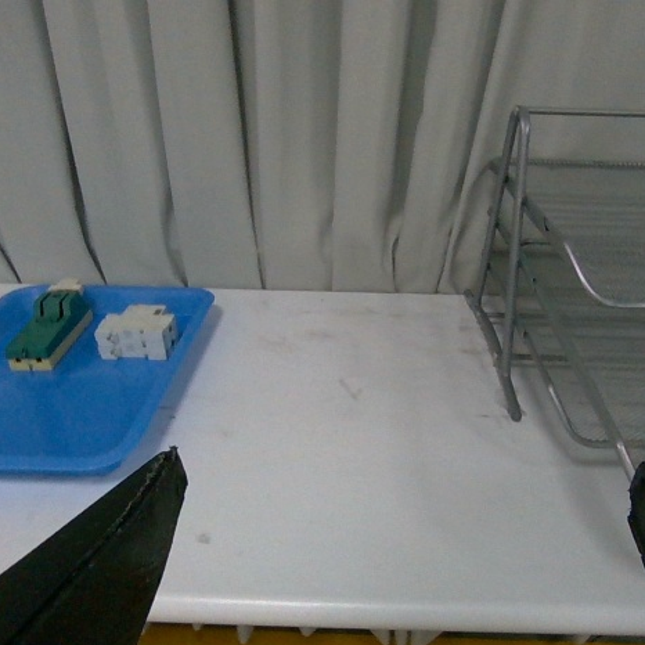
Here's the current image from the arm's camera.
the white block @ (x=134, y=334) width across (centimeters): 8.9
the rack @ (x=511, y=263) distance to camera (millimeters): 545
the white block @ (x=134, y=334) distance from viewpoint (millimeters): 609
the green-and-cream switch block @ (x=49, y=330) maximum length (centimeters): 12.0
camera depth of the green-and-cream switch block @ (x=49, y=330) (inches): 24.4
